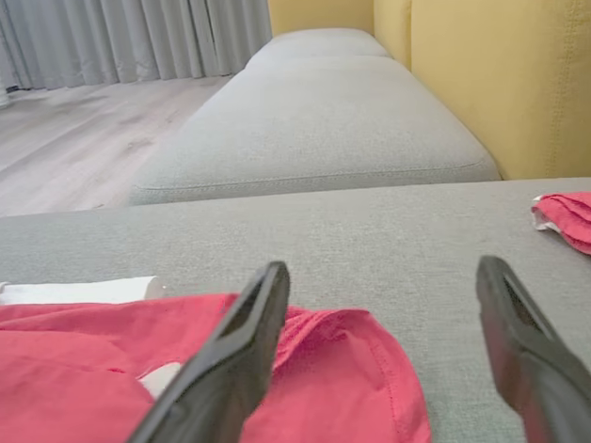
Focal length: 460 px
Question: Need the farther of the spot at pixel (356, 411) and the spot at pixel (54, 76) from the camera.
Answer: Farther: the spot at pixel (54, 76)

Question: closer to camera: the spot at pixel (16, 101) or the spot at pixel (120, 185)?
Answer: Closer: the spot at pixel (120, 185)

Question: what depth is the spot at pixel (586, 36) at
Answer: 0.5 metres from the camera.

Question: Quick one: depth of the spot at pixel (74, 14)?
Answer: Approximately 3.7 metres.

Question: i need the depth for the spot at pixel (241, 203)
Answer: Estimated at 0.5 metres.

